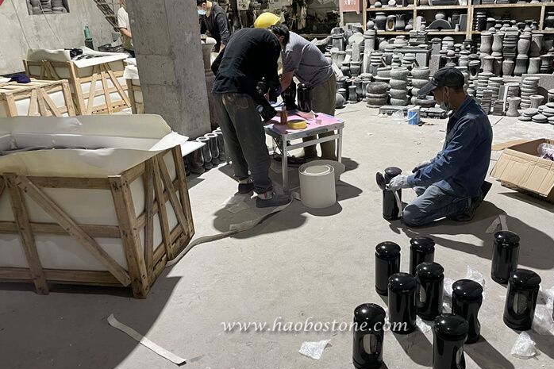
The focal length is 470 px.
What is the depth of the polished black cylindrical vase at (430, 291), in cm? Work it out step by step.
Endpoints: (430, 262), (430, 321)
True size ≈ 35.4 cm
Size in the image = 321 - 262 = 59 px
Distance = focal length · true size / size in the image = 470 · 35.4 / 59 = 282.0 cm
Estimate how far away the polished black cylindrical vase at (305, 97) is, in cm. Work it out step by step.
Endpoints: (304, 83), (305, 112)
True size ≈ 32.1 cm
Size in the image = √((305 - 304)² + (112 - 83)²) = 29 px
Distance = focal length · true size / size in the image = 470 · 32.1 / 29 = 520.2 cm
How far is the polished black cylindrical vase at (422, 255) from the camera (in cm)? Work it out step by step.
Endpoints: (416, 236), (415, 275)
True size ≈ 25.5 cm
Size in the image = √((416 - 415)² + (275 - 236)²) = 39 px
Distance = focal length · true size / size in the image = 470 · 25.5 / 39 = 307.3 cm
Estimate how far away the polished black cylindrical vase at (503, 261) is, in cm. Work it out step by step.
Endpoints: (507, 230), (503, 284)
True size ≈ 36.3 cm
Size in the image = √((507 - 503)² + (284 - 230)²) = 54 px
Distance = focal length · true size / size in the image = 470 · 36.3 / 54 = 315.9 cm
